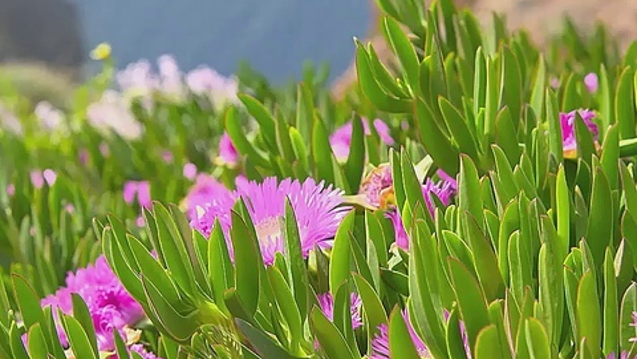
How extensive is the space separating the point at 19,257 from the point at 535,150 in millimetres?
855

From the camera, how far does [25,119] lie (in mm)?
5468

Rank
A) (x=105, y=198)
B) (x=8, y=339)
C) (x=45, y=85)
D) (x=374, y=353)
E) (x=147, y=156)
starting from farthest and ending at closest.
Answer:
(x=45, y=85), (x=147, y=156), (x=105, y=198), (x=8, y=339), (x=374, y=353)

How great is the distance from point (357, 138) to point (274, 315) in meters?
0.37

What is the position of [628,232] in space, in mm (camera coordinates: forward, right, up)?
(670, 205, -35)

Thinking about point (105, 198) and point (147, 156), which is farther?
point (147, 156)

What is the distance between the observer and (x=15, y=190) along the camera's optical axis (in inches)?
61.9

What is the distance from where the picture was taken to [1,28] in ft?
48.1

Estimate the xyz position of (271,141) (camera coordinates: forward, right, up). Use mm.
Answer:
(1137, -52, 42)

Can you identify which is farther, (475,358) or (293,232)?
(293,232)

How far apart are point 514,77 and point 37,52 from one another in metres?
14.7

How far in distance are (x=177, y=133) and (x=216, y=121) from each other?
3.8 inches

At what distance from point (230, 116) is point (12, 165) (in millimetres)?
777

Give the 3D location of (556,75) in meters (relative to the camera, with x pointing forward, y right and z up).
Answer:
(1.71, 0.40, 0.17)

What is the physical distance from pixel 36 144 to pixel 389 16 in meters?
1.84

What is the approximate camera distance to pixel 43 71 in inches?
423

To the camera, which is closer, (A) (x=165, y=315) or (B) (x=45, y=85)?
(A) (x=165, y=315)

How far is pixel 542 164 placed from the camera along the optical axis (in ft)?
2.76

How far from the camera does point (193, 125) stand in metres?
2.15

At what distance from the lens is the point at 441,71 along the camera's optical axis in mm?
965

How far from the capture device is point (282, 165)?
3.55 ft

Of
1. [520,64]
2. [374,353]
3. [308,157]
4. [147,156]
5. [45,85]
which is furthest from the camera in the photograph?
[45,85]

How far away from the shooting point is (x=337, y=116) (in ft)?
5.67
